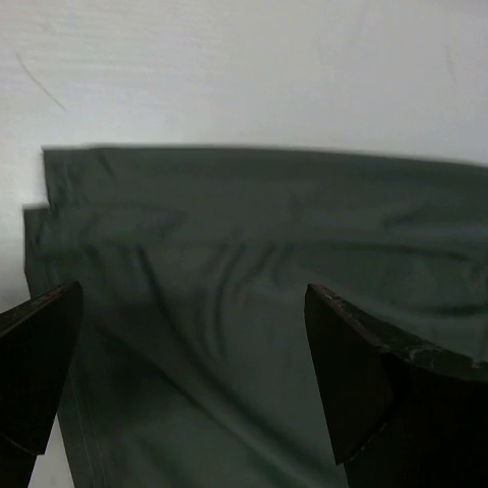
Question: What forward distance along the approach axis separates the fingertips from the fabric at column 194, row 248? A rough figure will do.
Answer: around 0.08m

